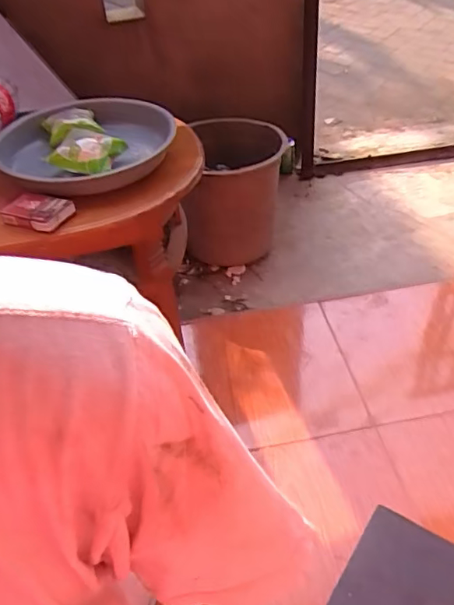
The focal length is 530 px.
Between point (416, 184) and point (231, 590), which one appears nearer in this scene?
point (231, 590)

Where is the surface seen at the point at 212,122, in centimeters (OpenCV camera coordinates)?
(-4.0, -52.4, 162.4)

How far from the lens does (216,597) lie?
30.4 centimetres

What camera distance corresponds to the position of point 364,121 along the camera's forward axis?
2367 mm

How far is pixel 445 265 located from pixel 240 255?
58.5 centimetres

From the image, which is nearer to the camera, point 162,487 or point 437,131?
point 162,487

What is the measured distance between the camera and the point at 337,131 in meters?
2.342

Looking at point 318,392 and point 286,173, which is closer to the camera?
point 318,392

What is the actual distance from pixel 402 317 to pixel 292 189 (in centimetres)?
80.4

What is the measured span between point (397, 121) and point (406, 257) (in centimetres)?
99.0

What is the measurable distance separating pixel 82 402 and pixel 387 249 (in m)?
1.586

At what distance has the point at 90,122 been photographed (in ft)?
3.172

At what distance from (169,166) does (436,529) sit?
76.8 cm

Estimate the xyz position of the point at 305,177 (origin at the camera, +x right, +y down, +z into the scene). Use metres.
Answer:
(0.294, -0.461, 2.024)

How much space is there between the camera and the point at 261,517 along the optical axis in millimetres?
258

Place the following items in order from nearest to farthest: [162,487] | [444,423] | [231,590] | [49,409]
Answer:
[49,409] < [162,487] < [231,590] < [444,423]

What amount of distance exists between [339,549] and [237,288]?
2.719 feet

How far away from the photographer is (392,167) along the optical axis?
201.5cm

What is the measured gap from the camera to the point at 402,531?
896mm

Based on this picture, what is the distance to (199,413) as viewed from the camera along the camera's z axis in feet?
0.702

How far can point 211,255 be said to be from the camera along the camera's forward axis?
62.28 inches

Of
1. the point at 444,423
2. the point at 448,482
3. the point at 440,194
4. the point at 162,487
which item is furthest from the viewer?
the point at 440,194

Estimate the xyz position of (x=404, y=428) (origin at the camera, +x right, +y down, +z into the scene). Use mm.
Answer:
(359, 255, 1048)
